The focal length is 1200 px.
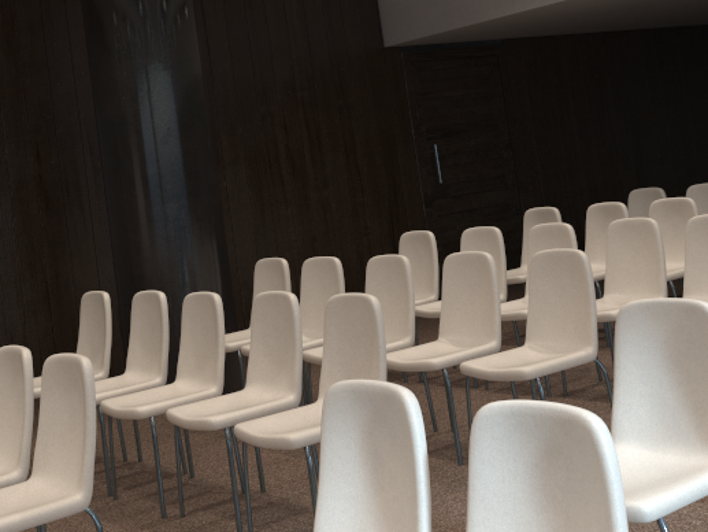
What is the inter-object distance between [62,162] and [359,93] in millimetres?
3059

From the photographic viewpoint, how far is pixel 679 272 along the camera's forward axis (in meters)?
7.72

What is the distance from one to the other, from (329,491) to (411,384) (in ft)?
15.4

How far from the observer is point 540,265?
5.69 metres

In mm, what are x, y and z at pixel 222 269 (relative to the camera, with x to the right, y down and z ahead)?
(-897, 18, 8271)

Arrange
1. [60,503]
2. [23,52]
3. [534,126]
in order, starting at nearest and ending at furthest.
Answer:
[60,503]
[23,52]
[534,126]

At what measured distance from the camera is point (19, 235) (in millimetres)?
9163

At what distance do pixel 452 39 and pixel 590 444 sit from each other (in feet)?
31.1

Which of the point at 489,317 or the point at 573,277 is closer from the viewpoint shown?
the point at 573,277

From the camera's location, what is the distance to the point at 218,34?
10.2 meters

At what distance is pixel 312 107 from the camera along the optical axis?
10830 millimetres

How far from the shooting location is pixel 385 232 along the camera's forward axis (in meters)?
11.3

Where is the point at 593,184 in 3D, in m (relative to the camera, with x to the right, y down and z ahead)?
(2.56, -0.88, 13.03)

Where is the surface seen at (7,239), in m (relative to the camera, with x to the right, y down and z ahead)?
(-2.63, -0.20, 9.10)

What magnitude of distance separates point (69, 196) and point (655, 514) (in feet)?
22.9

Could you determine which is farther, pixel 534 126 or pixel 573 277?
pixel 534 126

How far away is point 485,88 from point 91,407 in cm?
869

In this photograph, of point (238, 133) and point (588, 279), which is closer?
point (588, 279)

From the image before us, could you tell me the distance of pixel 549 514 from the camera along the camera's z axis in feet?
8.21

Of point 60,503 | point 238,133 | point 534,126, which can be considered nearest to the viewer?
point 60,503

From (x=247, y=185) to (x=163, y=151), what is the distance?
8.06 ft

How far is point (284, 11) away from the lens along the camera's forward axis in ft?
35.0

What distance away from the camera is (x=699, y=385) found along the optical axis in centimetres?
359
